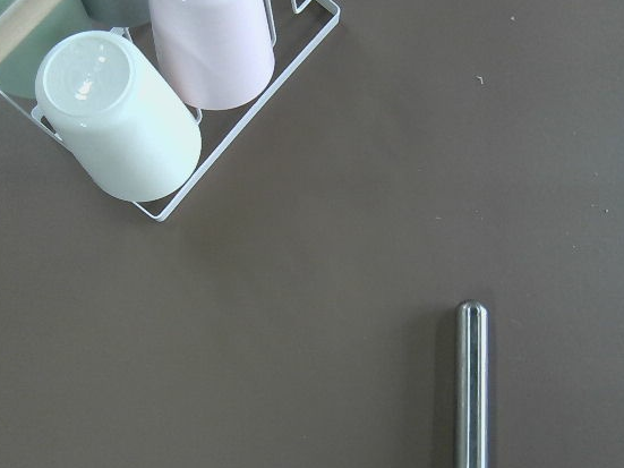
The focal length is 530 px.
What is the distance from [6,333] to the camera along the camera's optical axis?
398mm

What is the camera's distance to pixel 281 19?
17.56 inches

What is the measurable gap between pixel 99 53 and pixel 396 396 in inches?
12.08

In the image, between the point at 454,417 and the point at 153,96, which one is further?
the point at 454,417

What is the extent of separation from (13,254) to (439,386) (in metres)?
0.35

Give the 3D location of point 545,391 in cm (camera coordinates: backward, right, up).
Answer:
(-40.7, 18.1, -12.2)

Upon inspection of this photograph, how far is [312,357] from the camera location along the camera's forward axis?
40.4 cm

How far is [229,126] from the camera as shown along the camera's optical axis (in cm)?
43.0

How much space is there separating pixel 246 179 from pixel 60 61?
181mm

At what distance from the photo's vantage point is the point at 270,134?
43.1cm

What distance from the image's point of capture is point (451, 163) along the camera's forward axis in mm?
433

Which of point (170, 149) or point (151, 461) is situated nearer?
point (170, 149)

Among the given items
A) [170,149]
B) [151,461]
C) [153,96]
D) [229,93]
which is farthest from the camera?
[151,461]

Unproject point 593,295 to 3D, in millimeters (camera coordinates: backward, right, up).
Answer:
(-420, 225, -49)

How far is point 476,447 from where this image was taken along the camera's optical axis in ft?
1.24

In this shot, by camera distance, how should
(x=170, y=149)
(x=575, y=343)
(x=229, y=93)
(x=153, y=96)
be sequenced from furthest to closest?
1. (x=575, y=343)
2. (x=229, y=93)
3. (x=170, y=149)
4. (x=153, y=96)

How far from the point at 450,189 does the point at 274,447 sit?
24.4cm

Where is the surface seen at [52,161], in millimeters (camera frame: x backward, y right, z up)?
(-421, -207, 58)

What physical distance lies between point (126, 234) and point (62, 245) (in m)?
0.05

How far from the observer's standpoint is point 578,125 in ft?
1.45

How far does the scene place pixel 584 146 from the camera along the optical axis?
439 millimetres

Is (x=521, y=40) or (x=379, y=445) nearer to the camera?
(x=379, y=445)

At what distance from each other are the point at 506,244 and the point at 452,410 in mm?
138
